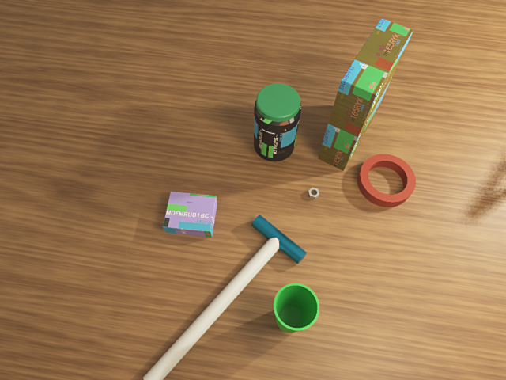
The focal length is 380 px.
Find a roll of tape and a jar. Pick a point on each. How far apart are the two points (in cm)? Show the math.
Roll of tape: pixel (394, 165), depth: about 76.6 cm
Jar: pixel (276, 121), depth: about 66.7 cm
Difference in the image plane: about 25.3 cm
Depth difference = 76.6 - 66.7 = 9.9 cm
Straight-line distance = sqrt(difference in the image plane^2 + depth difference^2) = sqrt(25.3^2 + 9.9^2) = 27.2 cm
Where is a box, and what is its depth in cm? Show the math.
Position in the image: (190, 214)
Edges: (166, 211), (214, 216)
Span in pixels = sqrt((214 - 166)^2 + (216 - 211)^2) = 48 px
Actual span: about 9.1 cm
Depth = focal length * actual span / span in pixels = 380 * 9.1 / 48 = 72.0 cm
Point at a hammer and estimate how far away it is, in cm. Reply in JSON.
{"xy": [228, 294], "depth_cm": 63.6}
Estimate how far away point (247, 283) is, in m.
0.657
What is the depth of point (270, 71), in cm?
90.0
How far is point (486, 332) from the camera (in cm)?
63.6
